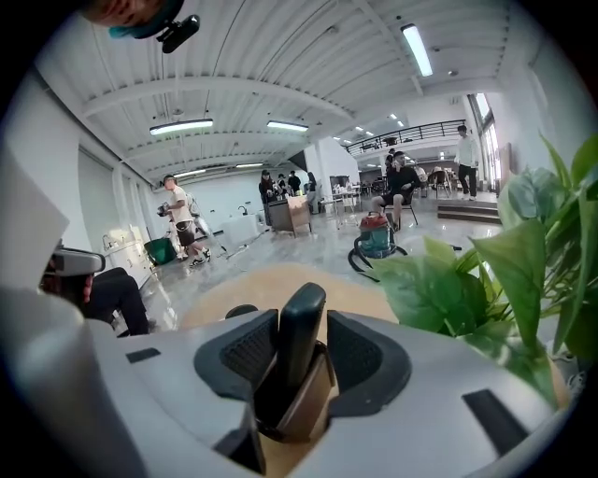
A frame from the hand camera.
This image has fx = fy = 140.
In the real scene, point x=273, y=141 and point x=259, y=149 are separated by 0.8 metres, point to point.
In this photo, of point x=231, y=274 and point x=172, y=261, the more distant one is point x=172, y=261.
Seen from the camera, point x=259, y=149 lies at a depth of 4.7 metres.
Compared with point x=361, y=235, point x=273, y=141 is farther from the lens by 2.9 metres.
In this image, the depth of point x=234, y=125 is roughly 2.8 metres.
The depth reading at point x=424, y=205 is 2.8 metres.
